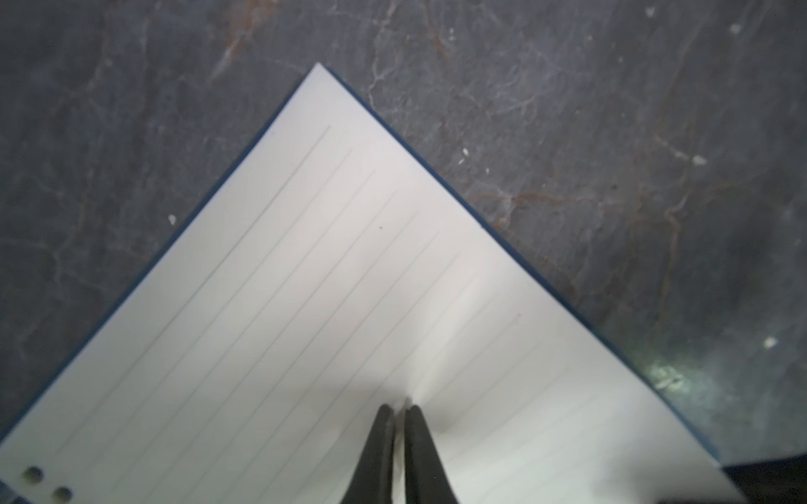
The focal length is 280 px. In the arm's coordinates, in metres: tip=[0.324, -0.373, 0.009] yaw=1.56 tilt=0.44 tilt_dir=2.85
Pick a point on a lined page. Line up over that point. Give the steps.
Lined page: at (332, 296)
Spot straight below the gripper: (401, 414)
Offset right in the picture ~ -0.022 m
Offset up in the picture ~ 0.038 m
Picture right, in the arm's axes = (cos(yaw), sin(yaw)) = (cos(1.56), sin(1.56)) = (0.011, 1.000)
Picture up, in the arm's axes = (-sin(yaw), cos(yaw)) = (-1.000, 0.011)
Move = offset right * picture right + offset up * picture up = -0.022 * (0.011, 1.000) + 0.038 * (-1.000, 0.011) = (-0.038, -0.022) m
Target = tip + move = (0.324, -0.373) + (-0.038, -0.022) = (0.286, -0.395) m
Length of the move = sqrt((-0.038)**2 + (-0.022)**2) = 0.044 m
Lined up before the move (within 0.02 m)? 0.044 >= 0.02, so no
